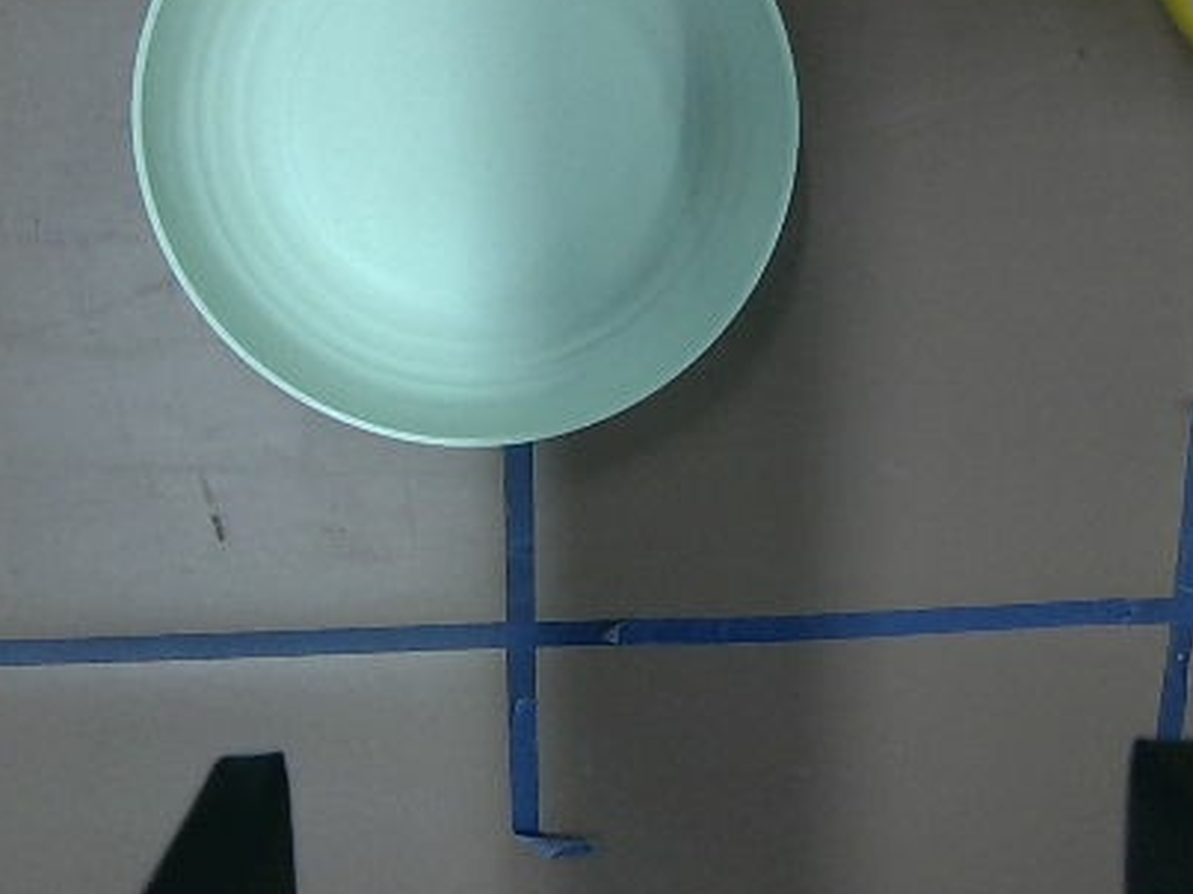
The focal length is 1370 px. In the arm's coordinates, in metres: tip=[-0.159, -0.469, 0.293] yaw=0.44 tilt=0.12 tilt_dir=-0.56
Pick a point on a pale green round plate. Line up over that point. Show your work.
Pale green round plate: at (463, 84)
Going straight down, the gripper lands at: (580, 282)
Offset right in the image ≈ -0.036 m
Offset up in the image ≈ 0.065 m
Image right, in the arm's axes = (cos(yaw), sin(yaw)) = (cos(0.44), sin(0.44)) = (0.905, 0.426)
Image up, in the arm's axes = (-sin(yaw), cos(yaw)) = (-0.426, 0.905)
Move = offset right × image right + offset up × image up = -0.036 × (0.905, 0.426) + 0.065 × (-0.426, 0.905) = (-0.060, 0.043) m
New position = tip + move = (-0.159, -0.469) + (-0.060, 0.043) = (-0.219, -0.426) m
Length of the move = √((-0.060)² + 0.043²) = 0.074 m
Lined up already (within 0.02 m)? 0.074 ≥ 0.02, so no
